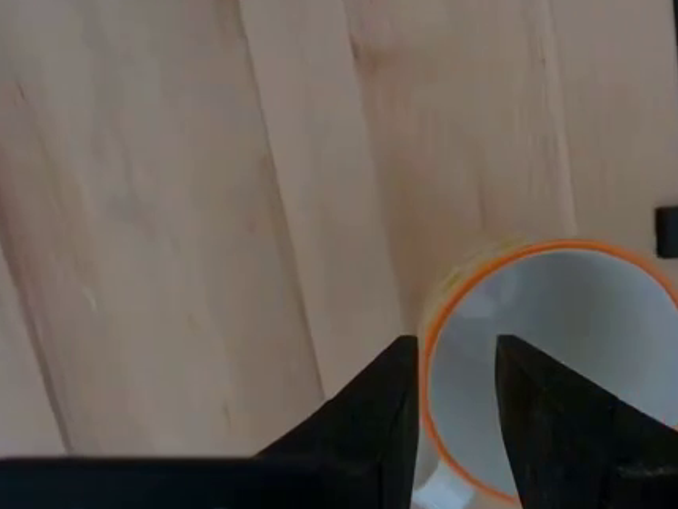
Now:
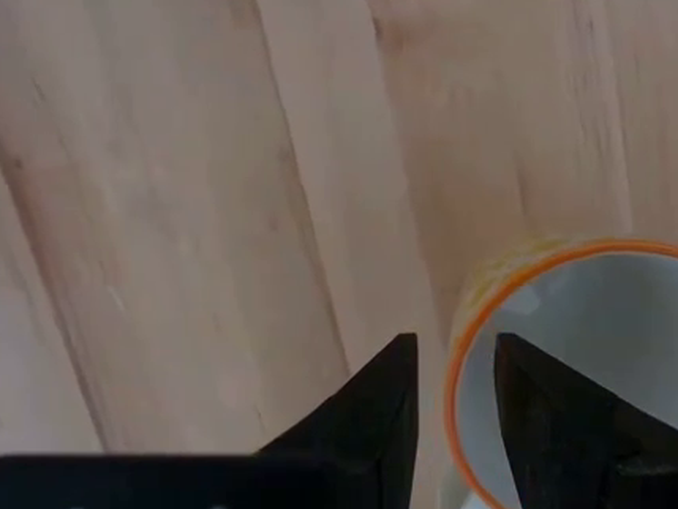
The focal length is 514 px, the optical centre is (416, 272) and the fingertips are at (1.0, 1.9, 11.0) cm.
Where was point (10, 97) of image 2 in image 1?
out of view
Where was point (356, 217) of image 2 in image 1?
[329, 222]
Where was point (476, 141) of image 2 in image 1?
[440, 155]
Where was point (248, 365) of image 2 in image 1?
[220, 365]
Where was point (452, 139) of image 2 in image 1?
[419, 153]
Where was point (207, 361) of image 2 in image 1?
[179, 360]
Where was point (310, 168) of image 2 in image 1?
[288, 176]
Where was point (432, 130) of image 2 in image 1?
[401, 144]
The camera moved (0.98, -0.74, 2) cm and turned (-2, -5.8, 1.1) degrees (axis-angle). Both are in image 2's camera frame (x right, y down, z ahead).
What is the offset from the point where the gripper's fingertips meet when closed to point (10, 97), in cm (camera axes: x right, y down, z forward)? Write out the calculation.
Same point in image 1: out of view, so can't triangulate
Depth by eye ≈ 22.7 cm
Right of the camera ≈ -18.2 cm
Down from the camera ≈ -7.8 cm
From the fingertips = (right, down, depth) - fingertips = (-18.2, -7.8, 22.7) - (1.0, 1.9, 11.0) = (-19.2, -9.7, 11.7) cm
Between the fingers? no
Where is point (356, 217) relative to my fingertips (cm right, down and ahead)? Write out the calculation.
Same point in image 1: (329, 222)
Lens distortion: small
Corrected for the turn = (329, 222) rotated by (2, 5.8, -1.1) degrees = (380, 206)
Shift in x = 380 - 356 = 24 px
Pixels from centre = 380 - 416 = -36 px
Depth = (focal length * move right - pixels from centre * move ahead) / shift = (514 * 0.98 - (-36) * 2) / 24 = (503.72 - (-72)) / 24 = 575.72 / 24 = 24.0 cm
Right of the camera = (x - centre x) * depth / focal length = (356 - 416) * 24.0 / 514 = -2.8 cm
Down from the camera = (y - centre y) * depth / focal length = (217 - 272) * 24.0 / 514 = -2.6 cm
From the fingertips = (right, down, depth) - fingertips = (-2.8, -2.6, 24.0) - (1.0, 1.9, 11.0) = (-3.8, -4.5, 13.0) cm
Between the fingers? no
